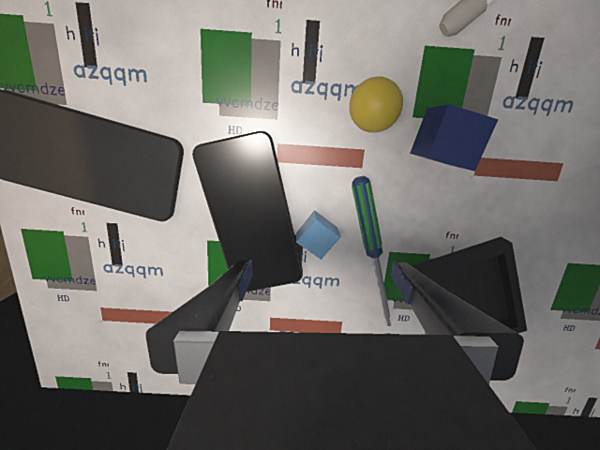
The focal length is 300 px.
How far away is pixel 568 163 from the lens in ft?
0.848

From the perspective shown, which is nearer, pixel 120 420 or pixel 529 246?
pixel 529 246

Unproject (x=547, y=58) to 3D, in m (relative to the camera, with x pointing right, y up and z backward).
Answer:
(0.196, 0.131, -0.234)

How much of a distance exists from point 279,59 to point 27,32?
0.196m

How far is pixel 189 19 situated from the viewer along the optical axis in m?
0.226

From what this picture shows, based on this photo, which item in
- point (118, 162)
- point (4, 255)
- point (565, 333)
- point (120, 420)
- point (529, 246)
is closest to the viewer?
point (118, 162)

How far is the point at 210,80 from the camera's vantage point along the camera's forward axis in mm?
239

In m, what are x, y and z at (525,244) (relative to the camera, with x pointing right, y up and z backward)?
(0.214, -0.018, -0.282)

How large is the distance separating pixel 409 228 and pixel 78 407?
1.676m

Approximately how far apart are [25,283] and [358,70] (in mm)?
373

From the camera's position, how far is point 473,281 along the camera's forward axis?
291 millimetres

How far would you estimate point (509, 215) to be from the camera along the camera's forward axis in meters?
0.273

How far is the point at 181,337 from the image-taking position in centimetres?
9.9

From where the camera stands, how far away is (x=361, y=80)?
0.239 metres

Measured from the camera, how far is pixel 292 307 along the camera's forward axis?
30.3cm

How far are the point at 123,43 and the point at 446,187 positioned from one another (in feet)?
0.958

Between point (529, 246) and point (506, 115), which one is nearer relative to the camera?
point (506, 115)

